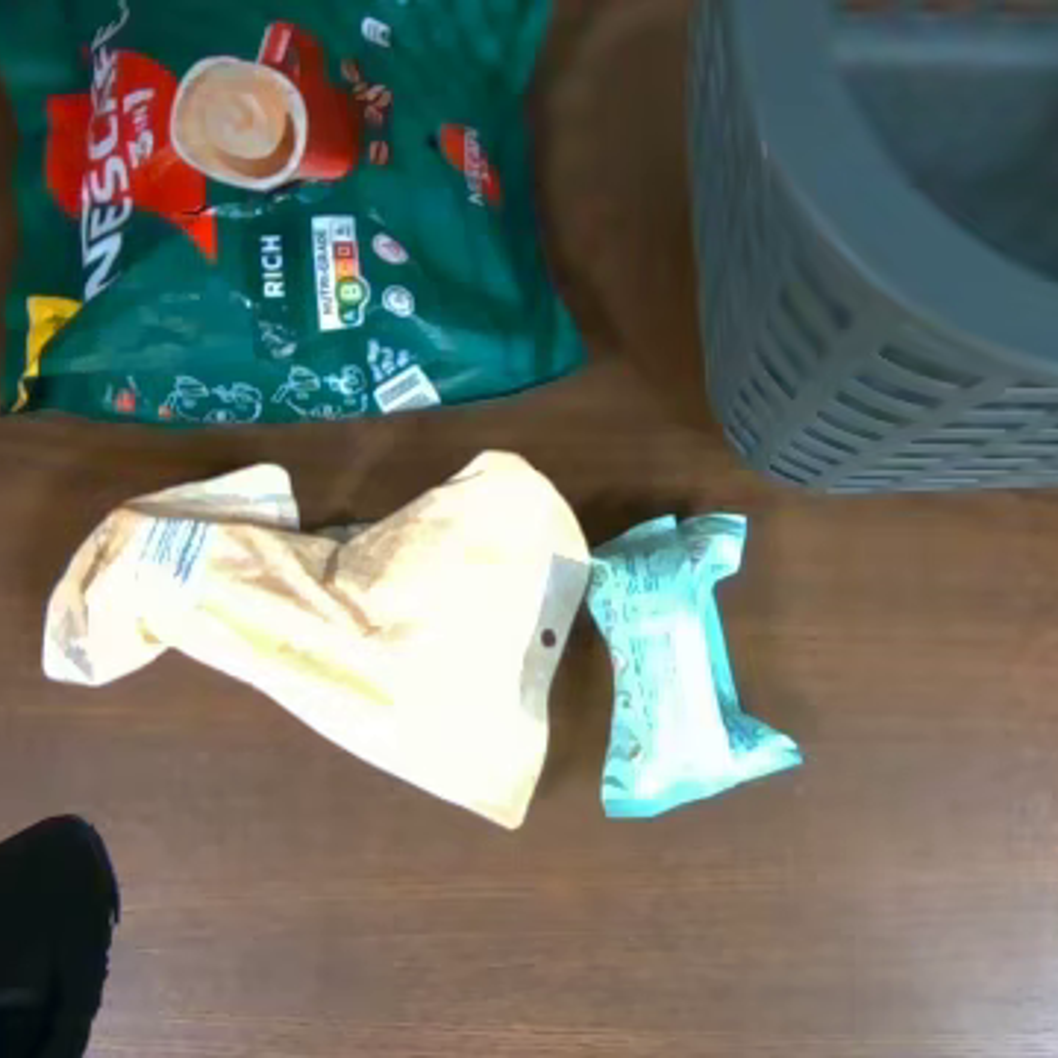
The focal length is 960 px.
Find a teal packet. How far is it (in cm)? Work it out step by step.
Location: (692, 747)
Endpoints: (642, 528), (706, 797)
Span in the image = sqrt((706 - 642)^2 + (797 - 528)^2) = 277 px
Actual span ≈ 11.2 cm
Distance = focal length * actual span / span in the image = 960 * 11.2 / 277 = 38.8 cm
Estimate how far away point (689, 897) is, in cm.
40.3
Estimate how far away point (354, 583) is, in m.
0.387
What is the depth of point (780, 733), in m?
0.395
